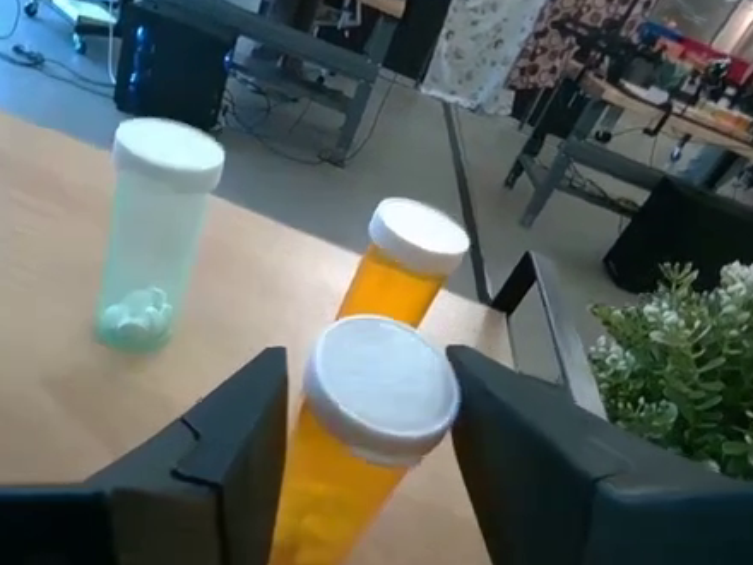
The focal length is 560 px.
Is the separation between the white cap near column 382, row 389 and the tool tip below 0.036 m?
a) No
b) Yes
b)
